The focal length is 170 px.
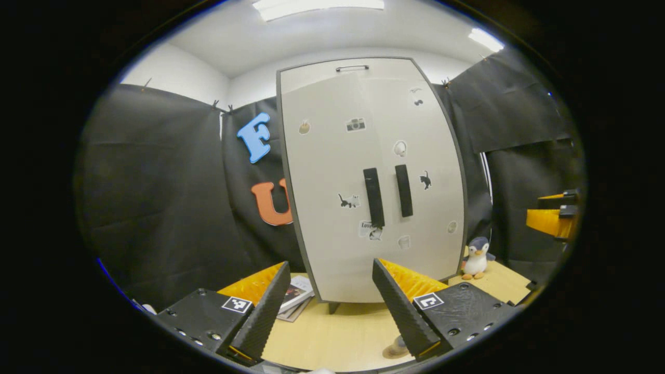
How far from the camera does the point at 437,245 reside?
14.66 inches

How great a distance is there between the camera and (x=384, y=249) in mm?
385

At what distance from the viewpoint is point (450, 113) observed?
0.78 m

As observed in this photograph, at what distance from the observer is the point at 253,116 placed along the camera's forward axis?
96.4cm

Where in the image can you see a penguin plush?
[475, 257]

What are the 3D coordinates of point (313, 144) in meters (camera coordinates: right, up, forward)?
(-0.047, 0.132, 0.410)

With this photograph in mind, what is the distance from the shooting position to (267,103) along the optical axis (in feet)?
3.16

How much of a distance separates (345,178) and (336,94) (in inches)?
10.87

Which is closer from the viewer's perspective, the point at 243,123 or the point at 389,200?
the point at 389,200

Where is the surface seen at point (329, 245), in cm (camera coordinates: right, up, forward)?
(-0.6, -16.4, 40.8)

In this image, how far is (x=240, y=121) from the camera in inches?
38.00

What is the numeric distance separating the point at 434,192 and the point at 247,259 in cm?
114.3

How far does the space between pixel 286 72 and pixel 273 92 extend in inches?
30.00

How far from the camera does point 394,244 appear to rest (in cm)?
38.2

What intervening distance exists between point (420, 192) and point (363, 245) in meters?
0.21

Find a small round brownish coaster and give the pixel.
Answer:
(396, 349)

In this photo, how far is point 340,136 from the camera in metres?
0.40

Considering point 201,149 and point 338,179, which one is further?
point 201,149

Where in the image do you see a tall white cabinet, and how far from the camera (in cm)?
(363, 171), 38.0 cm

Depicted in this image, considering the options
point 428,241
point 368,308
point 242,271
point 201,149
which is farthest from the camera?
point 242,271
